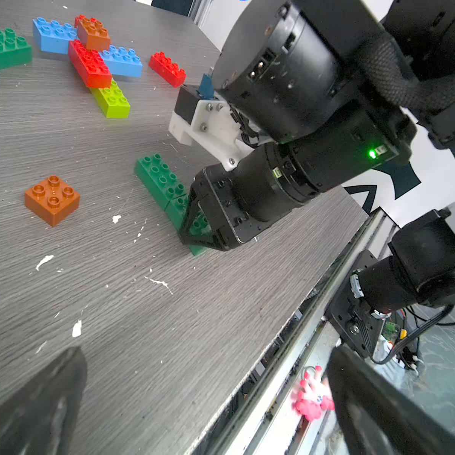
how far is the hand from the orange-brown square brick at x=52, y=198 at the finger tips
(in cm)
The straight-line distance between the gripper tips and the orange-brown square brick at x=52, y=198 is 19.6 cm.
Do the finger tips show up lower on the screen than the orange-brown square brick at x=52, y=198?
Yes.
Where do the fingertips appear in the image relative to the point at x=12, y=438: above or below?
In the image, the fingertips are above the point at x=12, y=438.
